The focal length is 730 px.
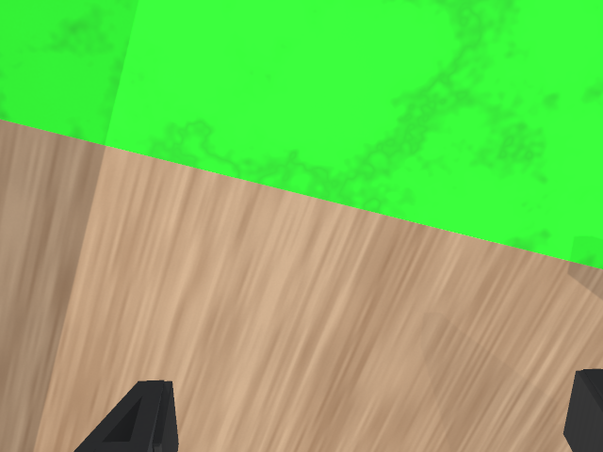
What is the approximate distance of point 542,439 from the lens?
0.33 meters

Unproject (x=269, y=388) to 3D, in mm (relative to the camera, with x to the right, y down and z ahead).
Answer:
(-14, 70, 311)

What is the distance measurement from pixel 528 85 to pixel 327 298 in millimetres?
110

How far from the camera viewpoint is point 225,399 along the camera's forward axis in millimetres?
312

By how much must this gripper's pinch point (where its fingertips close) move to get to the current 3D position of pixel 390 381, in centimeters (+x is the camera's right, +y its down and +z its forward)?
(2.6, 3.5, 18.5)

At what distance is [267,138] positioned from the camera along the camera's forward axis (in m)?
0.26

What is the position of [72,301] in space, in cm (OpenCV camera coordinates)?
(-9.2, 3.0, 28.7)

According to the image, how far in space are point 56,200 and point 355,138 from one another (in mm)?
113

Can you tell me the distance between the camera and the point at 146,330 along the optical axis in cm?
29.5

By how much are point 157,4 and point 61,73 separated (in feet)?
0.14

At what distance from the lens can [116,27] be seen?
24.1cm

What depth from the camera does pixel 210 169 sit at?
0.869ft

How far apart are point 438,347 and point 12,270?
0.17 m

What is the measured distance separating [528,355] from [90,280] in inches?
7.22

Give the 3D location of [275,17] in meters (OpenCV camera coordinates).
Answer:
(-0.009, -0.070, 0.242)

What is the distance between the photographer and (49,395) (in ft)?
1.01

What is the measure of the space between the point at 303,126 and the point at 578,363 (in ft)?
0.52

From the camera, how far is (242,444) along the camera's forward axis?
0.32 m

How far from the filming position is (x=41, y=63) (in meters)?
0.24
